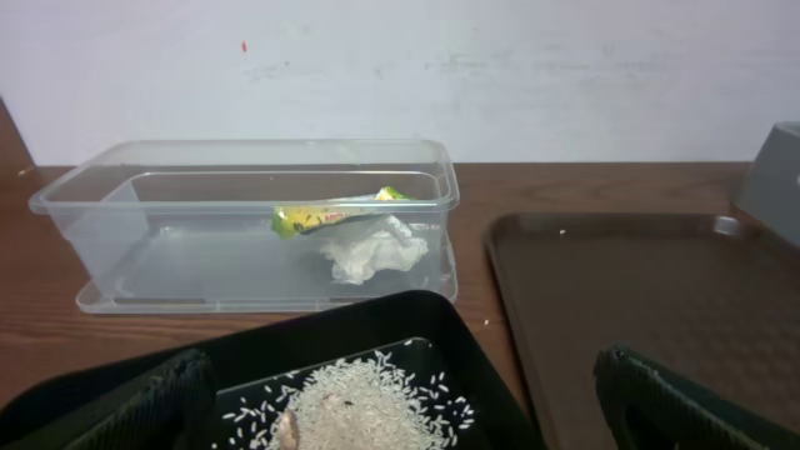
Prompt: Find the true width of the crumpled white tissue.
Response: roughly 0.072 m

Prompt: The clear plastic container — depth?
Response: 0.329 m.

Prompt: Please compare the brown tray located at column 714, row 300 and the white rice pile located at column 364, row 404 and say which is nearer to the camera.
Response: It looks like the white rice pile is nearer.

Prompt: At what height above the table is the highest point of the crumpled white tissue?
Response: Its top is 0.072 m up.

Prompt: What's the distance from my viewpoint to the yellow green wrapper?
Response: About 0.314 m.

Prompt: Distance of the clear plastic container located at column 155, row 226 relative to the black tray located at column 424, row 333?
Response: They're about 0.233 m apart.

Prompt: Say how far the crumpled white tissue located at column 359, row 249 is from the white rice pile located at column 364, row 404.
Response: ~0.123 m

